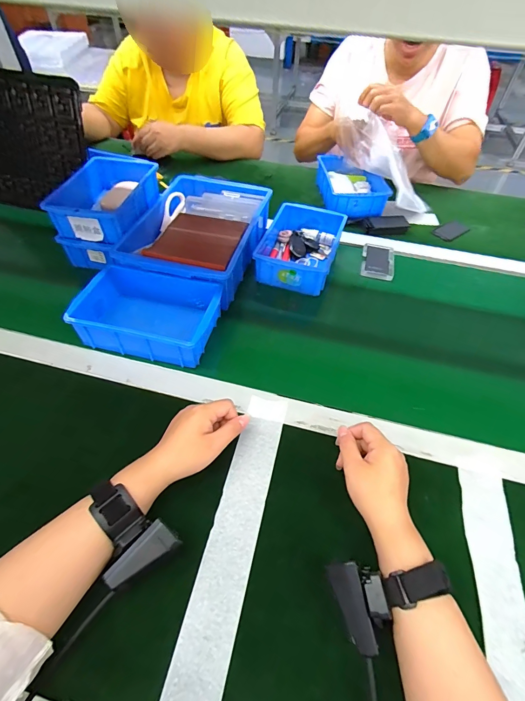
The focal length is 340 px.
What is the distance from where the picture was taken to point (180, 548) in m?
0.36

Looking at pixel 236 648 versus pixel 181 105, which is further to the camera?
pixel 181 105

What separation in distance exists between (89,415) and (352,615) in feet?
1.34

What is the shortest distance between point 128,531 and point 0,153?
80.3 centimetres

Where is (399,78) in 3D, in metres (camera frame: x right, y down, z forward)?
(0.348, -0.692, 0.875)

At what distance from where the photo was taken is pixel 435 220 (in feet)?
2.63

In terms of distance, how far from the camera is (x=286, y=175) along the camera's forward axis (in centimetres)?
91.5

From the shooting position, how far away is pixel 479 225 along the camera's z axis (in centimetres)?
79.1

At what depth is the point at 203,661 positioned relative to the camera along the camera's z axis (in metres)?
0.31

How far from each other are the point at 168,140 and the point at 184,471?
32.41 inches

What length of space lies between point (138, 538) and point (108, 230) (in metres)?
0.47

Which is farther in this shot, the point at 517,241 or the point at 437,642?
the point at 517,241

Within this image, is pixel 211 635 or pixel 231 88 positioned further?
pixel 231 88

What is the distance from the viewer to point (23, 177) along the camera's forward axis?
0.73 meters

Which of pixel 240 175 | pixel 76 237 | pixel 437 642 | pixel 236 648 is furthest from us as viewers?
pixel 240 175

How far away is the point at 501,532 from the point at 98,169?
84.6cm

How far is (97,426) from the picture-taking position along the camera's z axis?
0.50 meters

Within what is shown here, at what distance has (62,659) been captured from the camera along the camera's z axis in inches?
11.92

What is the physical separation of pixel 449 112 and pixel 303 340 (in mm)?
758

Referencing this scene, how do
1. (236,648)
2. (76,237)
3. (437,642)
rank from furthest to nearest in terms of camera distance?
(76,237) → (236,648) → (437,642)

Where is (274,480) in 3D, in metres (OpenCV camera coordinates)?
(0.015, 0.154, 0.408)

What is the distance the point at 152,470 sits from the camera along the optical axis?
1.198ft

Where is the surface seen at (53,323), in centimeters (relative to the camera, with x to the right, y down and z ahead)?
(-65.8, -8.6, 108.3)
